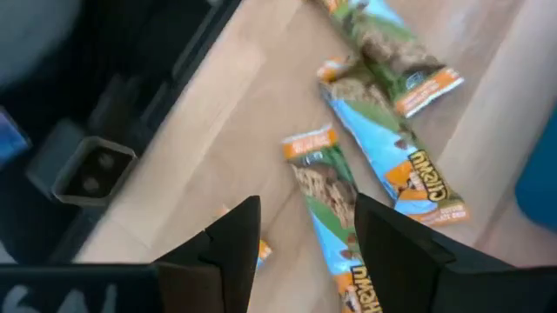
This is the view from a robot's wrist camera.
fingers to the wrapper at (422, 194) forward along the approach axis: 6.4 cm
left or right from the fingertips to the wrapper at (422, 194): right
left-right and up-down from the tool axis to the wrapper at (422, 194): 8.0 cm right and 2.8 cm down
